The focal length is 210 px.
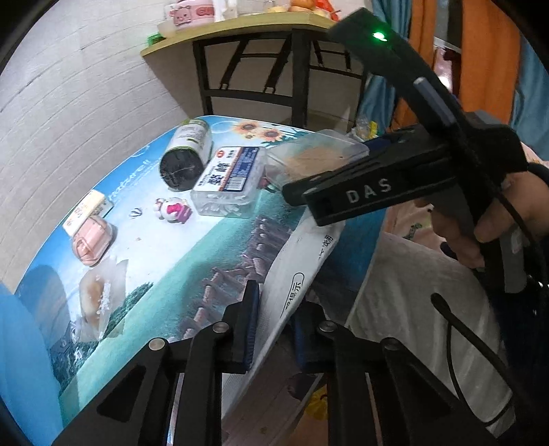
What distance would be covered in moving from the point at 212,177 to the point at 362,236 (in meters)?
0.131

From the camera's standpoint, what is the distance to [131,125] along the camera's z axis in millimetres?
538

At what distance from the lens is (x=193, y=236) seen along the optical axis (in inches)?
6.41

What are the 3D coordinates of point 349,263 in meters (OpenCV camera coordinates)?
(0.054, 0.022, 0.142)

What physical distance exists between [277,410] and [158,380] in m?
0.075

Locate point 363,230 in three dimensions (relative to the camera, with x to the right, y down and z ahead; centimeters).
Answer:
(7.2, -0.2, 16.0)

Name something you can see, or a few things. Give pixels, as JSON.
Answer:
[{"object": "green LED", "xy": [378, 35]}, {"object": "white bag", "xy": [302, 271]}]

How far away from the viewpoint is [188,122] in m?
0.211

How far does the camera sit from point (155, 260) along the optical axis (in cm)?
14.9

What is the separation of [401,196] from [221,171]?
0.144 m

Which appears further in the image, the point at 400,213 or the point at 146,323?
the point at 400,213

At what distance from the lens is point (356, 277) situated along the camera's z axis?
135 millimetres

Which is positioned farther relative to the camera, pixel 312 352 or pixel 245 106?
pixel 245 106

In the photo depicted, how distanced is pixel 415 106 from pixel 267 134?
0.738 ft

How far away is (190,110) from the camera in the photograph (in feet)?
2.358

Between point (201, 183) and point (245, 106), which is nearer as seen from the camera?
point (201, 183)

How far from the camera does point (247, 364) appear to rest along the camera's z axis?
6.5 centimetres

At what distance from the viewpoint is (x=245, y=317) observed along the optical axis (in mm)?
85
